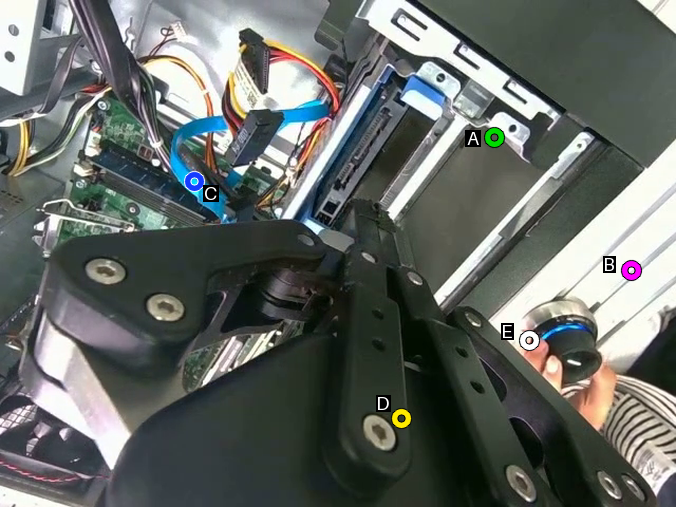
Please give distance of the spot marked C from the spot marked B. Approx. 40.1 cm.
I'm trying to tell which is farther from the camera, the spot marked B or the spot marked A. The spot marked B.
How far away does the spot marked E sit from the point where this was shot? Approx. 40.1 cm.
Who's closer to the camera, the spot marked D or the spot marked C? The spot marked D.
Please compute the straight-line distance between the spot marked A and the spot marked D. Approx. 23.1 cm.
